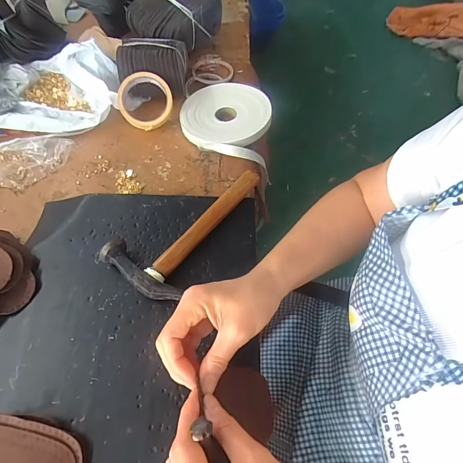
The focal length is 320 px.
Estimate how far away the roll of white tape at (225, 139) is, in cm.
58.0
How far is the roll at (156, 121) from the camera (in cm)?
57.9
